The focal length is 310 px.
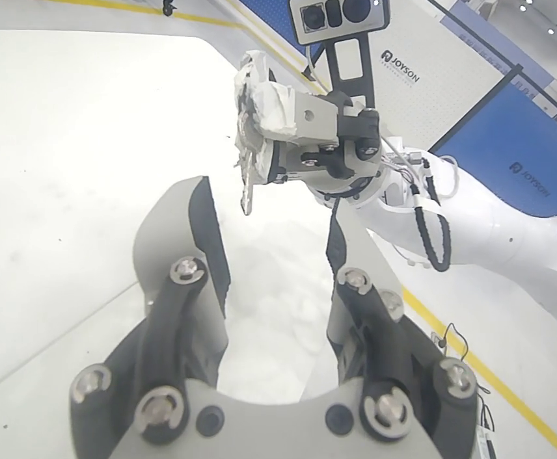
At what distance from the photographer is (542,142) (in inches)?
94.13

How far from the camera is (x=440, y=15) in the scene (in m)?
2.54

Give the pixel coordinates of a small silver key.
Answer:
[247, 182]

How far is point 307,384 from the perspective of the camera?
378 millimetres

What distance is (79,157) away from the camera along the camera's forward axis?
0.34m

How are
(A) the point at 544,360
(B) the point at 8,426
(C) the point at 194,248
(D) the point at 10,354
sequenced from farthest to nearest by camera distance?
(A) the point at 544,360, (D) the point at 10,354, (B) the point at 8,426, (C) the point at 194,248

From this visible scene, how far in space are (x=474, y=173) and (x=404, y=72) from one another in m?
1.13

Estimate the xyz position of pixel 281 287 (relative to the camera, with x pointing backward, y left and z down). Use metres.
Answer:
(-0.406, -0.004, 0.074)

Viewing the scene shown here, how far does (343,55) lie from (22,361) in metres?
0.33

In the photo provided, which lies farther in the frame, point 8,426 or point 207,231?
point 8,426

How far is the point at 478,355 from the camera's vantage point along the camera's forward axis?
170.6cm

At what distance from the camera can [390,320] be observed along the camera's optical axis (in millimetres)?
81

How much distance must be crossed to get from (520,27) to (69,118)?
6.74m

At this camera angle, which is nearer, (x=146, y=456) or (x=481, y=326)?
(x=146, y=456)

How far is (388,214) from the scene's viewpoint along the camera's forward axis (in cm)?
28.3

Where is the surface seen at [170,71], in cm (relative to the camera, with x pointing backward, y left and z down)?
(-55.3, 19.9, -29.1)

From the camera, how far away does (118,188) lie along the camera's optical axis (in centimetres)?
34.8

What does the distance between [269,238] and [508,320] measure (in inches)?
97.38
